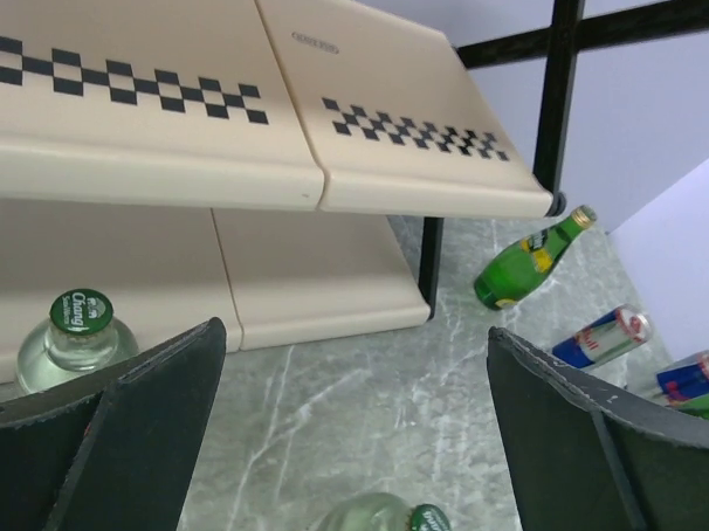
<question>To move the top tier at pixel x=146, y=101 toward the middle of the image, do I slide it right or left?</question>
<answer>Right.</answer>
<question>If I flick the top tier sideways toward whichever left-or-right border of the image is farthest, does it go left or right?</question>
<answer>Right.</answer>
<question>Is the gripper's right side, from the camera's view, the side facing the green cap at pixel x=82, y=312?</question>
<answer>No.</answer>
